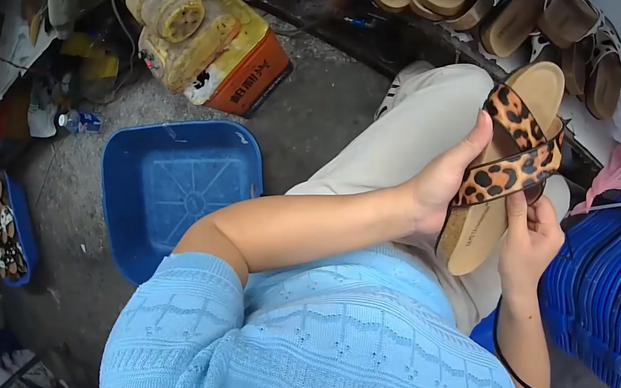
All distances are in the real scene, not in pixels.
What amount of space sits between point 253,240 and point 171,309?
0.424ft

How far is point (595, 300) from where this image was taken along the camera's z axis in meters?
0.52

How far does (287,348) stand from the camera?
0.17 meters

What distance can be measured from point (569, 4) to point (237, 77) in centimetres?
69.7

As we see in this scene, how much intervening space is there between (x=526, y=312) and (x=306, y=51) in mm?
919

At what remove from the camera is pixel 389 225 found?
0.29m

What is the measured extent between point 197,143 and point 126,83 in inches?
17.36

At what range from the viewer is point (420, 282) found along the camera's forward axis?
36.0 cm

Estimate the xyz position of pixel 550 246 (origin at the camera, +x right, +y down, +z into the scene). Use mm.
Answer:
(236, 57, 241)

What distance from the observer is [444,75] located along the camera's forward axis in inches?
17.29

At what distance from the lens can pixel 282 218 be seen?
0.30 metres

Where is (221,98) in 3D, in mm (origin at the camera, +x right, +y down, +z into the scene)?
(-215, -217, 686)

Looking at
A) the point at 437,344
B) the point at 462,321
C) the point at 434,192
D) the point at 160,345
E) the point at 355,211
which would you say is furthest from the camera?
the point at 462,321

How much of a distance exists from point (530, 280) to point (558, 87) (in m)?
0.21

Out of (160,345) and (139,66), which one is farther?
(139,66)

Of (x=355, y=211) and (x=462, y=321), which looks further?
(x=462, y=321)

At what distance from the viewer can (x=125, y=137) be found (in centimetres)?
90.4

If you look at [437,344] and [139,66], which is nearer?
[437,344]

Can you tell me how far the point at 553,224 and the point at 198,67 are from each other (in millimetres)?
678

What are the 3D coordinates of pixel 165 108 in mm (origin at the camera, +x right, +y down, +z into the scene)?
(-539, -295, 1018)

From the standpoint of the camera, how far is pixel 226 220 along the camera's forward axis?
31.4 cm

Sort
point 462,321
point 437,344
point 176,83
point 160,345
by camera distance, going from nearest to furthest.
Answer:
point 160,345, point 437,344, point 462,321, point 176,83

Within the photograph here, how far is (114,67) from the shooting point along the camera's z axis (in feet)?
2.93
